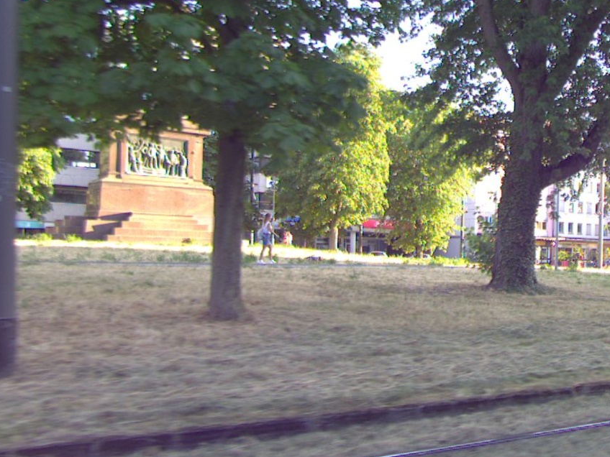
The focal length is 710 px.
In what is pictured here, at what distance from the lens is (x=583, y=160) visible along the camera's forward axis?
57.1ft

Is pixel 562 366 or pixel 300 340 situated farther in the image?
pixel 300 340

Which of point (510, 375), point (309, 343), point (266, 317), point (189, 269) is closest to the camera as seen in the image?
point (510, 375)

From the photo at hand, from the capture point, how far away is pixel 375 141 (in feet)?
175

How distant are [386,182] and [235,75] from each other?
5522 centimetres

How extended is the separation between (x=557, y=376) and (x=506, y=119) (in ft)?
27.1

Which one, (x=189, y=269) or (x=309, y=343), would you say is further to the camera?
(x=189, y=269)

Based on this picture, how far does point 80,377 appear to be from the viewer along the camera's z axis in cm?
652

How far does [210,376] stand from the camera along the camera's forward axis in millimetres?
6571

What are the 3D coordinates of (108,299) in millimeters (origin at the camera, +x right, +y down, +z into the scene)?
(-2820, 1018, 11221)

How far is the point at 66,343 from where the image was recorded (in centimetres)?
777

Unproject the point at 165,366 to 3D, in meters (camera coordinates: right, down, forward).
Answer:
(-1.25, 1.24, 6.91)

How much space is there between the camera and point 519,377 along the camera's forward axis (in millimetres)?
6836

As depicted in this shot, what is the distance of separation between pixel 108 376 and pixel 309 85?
4.14 meters

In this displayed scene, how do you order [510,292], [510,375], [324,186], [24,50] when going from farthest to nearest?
[324,186] → [510,292] → [24,50] → [510,375]

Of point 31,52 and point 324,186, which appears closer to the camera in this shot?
point 31,52

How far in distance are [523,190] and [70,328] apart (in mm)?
10554

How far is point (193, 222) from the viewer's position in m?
33.9

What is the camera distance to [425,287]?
50.7 feet

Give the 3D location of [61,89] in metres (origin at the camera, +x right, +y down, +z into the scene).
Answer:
(-2.33, -1.31, 7.69)

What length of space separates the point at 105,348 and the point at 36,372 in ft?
3.54

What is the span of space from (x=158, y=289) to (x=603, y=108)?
1048 cm

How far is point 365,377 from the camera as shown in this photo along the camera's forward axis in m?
6.58
